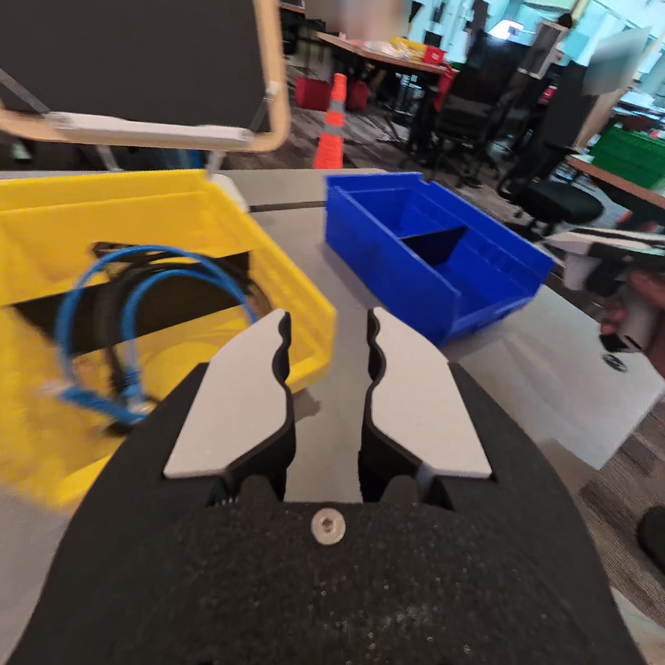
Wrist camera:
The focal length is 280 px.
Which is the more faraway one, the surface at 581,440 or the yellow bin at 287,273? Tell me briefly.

The surface at 581,440, I'd say.

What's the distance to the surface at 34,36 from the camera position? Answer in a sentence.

I'd estimate 275 millimeters.

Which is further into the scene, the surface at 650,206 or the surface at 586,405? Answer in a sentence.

The surface at 650,206 is further.

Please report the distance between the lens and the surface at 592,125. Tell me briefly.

2964 millimeters.

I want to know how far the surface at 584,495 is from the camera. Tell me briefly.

Estimated at 1007 millimeters.

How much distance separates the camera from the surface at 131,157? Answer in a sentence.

The surface at 131,157 sits about 1851 millimeters away.

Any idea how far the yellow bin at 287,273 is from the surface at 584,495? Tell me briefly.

About 1368 millimeters apart.

